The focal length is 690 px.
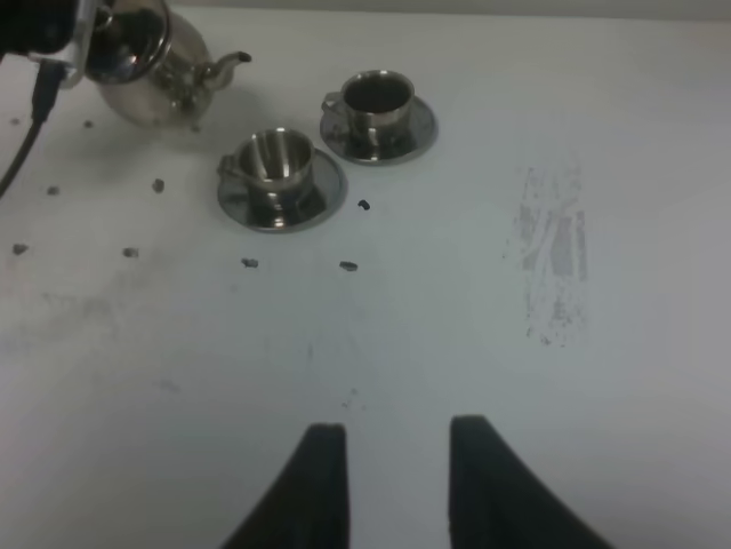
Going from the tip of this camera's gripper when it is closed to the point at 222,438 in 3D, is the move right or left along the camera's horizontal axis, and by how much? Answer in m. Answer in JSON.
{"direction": "left", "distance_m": 0.086}

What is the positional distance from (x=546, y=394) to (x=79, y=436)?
0.895 feet

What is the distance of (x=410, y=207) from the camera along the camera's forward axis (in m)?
0.519

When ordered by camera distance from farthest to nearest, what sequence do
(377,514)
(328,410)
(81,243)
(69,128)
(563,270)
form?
(69,128)
(81,243)
(563,270)
(328,410)
(377,514)

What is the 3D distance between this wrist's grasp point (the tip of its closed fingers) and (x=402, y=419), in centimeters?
28.8

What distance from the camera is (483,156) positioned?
55.4 cm

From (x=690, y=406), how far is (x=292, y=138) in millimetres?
320

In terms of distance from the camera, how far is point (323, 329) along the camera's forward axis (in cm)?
44.8

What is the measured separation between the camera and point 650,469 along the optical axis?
10.4 cm

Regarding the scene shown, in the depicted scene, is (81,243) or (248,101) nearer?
(81,243)

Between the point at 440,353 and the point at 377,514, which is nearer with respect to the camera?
the point at 377,514

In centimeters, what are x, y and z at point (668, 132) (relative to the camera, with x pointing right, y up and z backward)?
(24.0, 11.5, -56.1)

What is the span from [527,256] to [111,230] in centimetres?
30.3

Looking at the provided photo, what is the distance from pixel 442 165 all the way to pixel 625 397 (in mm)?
232

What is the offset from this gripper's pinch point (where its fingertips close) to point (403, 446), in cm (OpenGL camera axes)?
(1.7, -6.6, -27.1)

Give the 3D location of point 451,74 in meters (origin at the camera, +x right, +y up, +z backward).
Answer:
(0.075, 0.181, -0.630)

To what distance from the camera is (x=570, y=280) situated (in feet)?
1.524

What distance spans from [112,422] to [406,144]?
0.978 feet

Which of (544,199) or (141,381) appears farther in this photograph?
(544,199)

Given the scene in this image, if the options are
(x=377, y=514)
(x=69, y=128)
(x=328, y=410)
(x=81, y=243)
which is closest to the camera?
(x=377, y=514)

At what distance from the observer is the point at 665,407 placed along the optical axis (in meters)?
0.400

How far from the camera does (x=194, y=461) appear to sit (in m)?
0.393

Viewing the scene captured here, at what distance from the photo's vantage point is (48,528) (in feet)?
0.278

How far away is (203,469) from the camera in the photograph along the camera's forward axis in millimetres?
390

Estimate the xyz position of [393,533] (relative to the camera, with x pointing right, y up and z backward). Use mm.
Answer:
(13, -133, -361)

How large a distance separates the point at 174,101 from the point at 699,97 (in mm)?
425

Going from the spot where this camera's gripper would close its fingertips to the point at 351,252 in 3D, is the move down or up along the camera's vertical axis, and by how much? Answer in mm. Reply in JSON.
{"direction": "up", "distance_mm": 47}
